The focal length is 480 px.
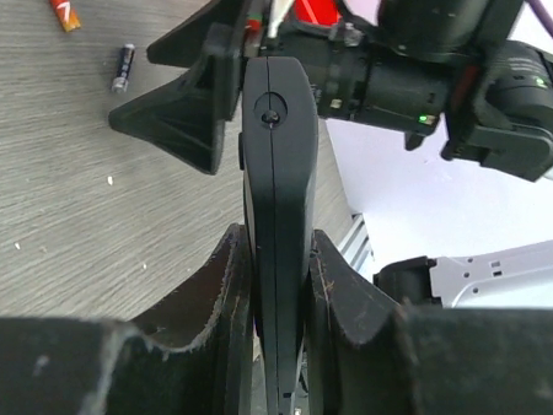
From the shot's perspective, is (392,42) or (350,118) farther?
(350,118)

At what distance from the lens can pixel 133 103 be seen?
299 millimetres

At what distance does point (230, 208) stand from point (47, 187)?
19.8 cm

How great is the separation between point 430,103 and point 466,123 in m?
0.024

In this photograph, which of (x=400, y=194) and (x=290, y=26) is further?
(x=400, y=194)

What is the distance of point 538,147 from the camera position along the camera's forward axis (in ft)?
0.905

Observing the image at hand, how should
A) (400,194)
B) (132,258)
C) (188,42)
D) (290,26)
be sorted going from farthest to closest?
(400,194), (188,42), (132,258), (290,26)

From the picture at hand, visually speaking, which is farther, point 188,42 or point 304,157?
point 188,42

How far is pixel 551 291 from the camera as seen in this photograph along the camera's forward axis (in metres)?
0.438

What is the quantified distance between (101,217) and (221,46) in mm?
136

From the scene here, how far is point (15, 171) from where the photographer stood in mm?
254

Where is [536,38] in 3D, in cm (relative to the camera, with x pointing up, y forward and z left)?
(25.1, 68.8, -38.7)

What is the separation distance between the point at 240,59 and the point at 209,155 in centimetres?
8.1

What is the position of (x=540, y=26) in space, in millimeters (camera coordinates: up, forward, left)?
(268, 681, -390)

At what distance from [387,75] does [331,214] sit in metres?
0.446

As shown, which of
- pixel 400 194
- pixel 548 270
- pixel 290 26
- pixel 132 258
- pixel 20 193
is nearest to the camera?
pixel 20 193

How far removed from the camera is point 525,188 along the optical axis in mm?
759

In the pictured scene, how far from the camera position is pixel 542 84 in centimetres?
27.9

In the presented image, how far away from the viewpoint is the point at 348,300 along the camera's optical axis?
0.286 ft

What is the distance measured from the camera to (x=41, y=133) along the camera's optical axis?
27.3 centimetres

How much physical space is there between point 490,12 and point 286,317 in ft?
0.691

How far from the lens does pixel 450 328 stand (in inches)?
1.35

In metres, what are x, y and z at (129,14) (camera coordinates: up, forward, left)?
(0.149, 0.365, 0.113)
